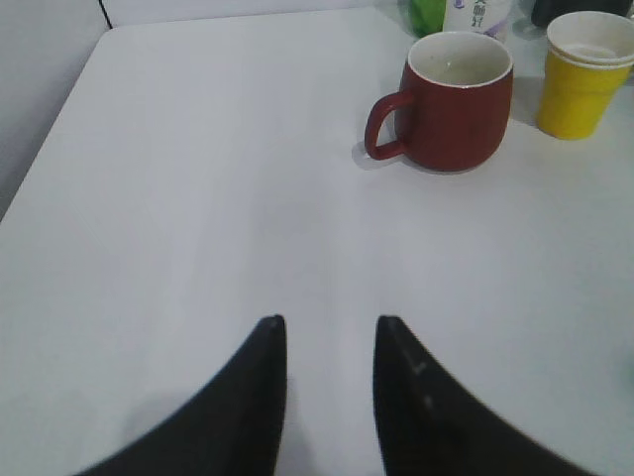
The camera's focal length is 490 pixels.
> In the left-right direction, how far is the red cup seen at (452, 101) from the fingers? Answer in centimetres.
right: 9.2 cm
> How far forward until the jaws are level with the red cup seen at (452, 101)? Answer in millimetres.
about 256 mm
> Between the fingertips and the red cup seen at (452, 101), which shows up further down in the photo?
the fingertips
